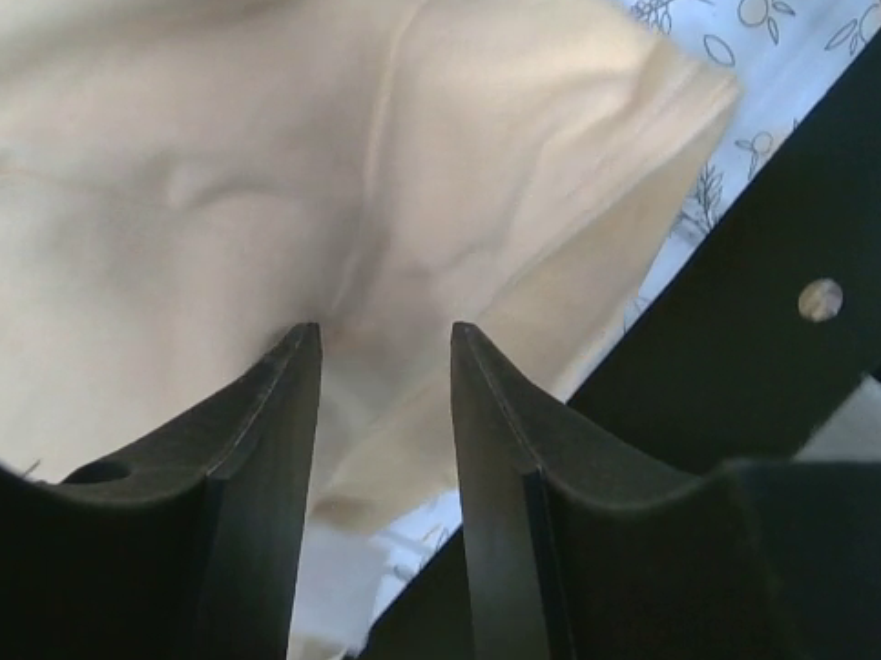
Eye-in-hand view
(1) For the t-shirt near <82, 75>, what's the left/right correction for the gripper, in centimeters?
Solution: 5.8 cm to the left
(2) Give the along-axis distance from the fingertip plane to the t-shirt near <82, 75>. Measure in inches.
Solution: roughly 1.2 in
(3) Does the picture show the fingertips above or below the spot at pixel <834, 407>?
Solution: above
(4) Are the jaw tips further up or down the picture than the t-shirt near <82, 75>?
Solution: down
